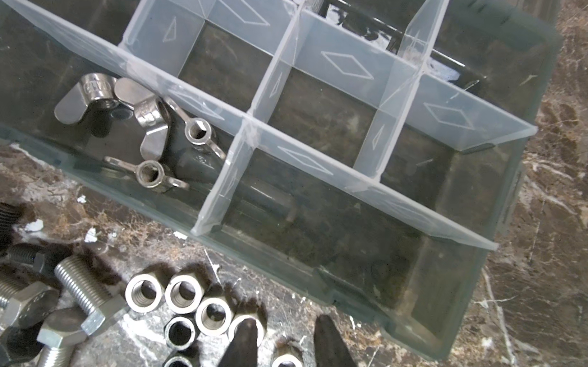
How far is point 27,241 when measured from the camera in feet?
0.533

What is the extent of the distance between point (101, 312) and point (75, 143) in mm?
111

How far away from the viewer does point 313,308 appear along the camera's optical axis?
0.572ft

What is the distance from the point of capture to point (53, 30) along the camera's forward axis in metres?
0.137

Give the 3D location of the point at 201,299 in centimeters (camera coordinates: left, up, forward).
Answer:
(6.2, -7.3, 15.8)

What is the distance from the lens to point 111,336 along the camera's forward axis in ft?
0.529

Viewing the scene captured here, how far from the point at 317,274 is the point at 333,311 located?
0.030m

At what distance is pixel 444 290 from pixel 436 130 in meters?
0.101

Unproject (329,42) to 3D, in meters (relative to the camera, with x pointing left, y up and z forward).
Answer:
(-0.020, 0.076, 0.144)

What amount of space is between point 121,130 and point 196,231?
11.2 centimetres

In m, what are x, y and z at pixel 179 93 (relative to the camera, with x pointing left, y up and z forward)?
(0.064, 0.047, 0.136)

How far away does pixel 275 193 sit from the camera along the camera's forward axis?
178 millimetres

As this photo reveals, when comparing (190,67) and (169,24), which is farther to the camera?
(190,67)

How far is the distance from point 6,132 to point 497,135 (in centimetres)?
27.5

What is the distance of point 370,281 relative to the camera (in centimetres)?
17.8

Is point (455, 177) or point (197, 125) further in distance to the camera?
point (455, 177)

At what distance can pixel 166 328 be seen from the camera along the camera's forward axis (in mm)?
153

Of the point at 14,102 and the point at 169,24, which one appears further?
the point at 14,102

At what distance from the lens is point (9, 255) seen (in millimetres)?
152

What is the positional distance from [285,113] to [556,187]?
0.725 ft

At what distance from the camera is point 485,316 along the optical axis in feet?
0.604
